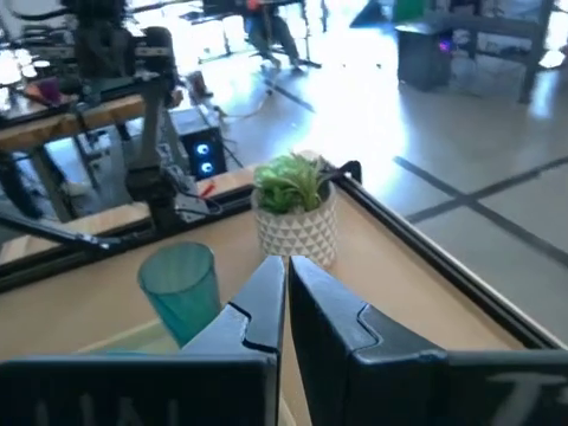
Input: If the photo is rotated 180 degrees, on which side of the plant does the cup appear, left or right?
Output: right
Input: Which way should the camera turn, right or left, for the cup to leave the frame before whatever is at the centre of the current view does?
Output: right
